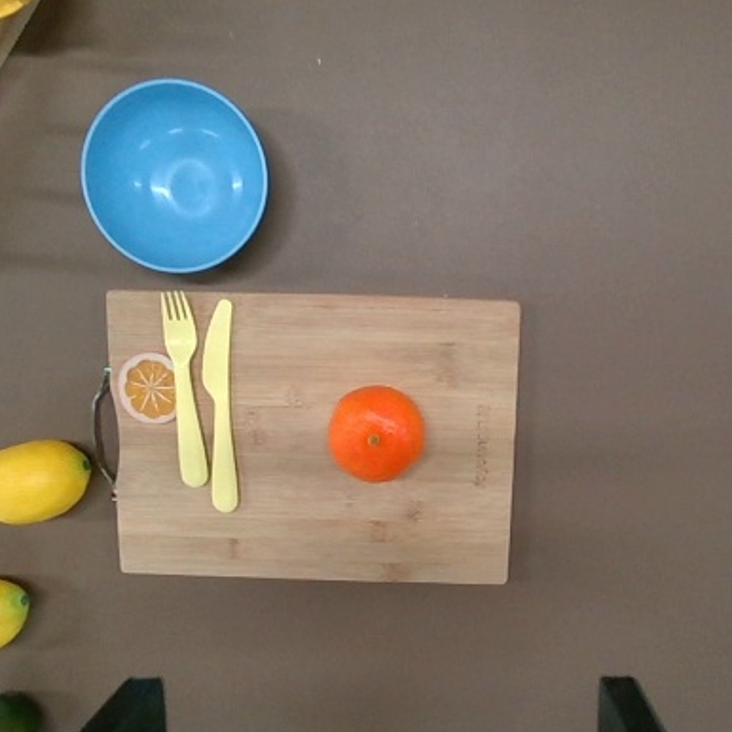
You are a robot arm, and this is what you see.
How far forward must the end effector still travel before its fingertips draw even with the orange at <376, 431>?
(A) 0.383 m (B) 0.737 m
A
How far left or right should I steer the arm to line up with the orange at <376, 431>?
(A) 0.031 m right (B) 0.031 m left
B
